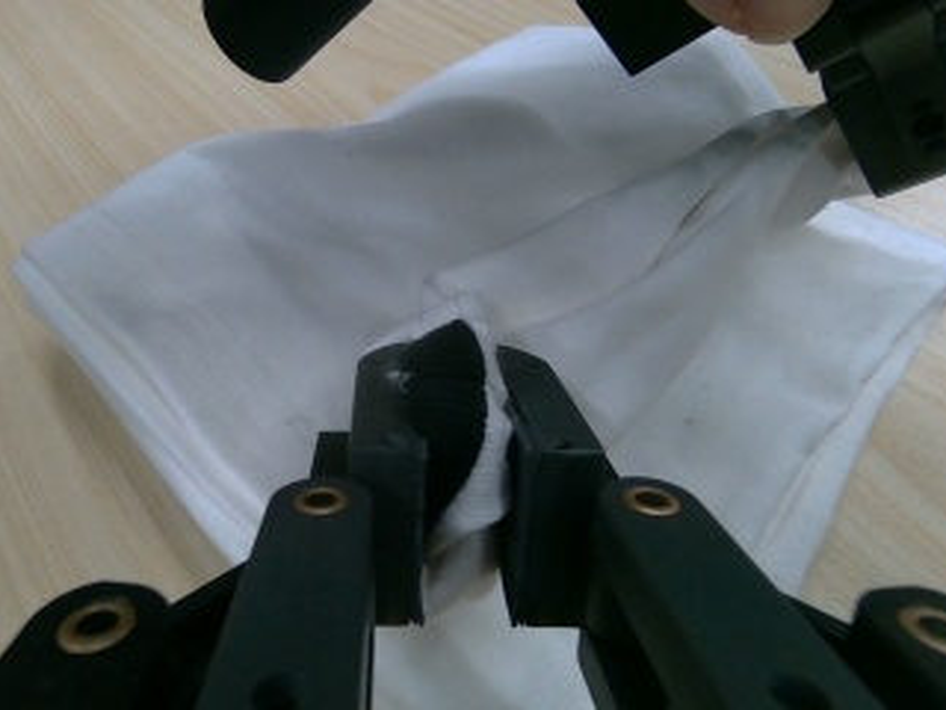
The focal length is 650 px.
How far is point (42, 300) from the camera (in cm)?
17.7
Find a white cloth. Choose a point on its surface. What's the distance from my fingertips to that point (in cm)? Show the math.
Where the fingertips would meet: at (436, 392), depth ≈ 11.2 cm
White cloth: at (214, 332), depth ≈ 17.0 cm
Forward = object depth - fingertip depth = 17.0 - 11.2 = 5.8 cm
Right of the fingertips ≈ -5.4 cm
Down from the fingertips ≈ -1.2 cm
Straight-line distance = √(forward² + right² + down²) = √(5.8² + (-5.4)² + (-1.2)²) = 8.0 cm
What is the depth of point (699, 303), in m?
0.145
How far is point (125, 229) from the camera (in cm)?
19.0
